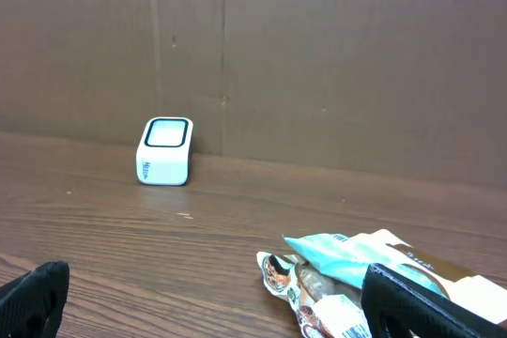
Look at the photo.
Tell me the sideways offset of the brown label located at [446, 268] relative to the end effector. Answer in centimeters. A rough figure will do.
26 to the right

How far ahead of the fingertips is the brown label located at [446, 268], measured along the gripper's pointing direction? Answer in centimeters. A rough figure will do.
19

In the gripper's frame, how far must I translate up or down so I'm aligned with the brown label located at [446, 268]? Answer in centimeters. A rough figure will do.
17 down

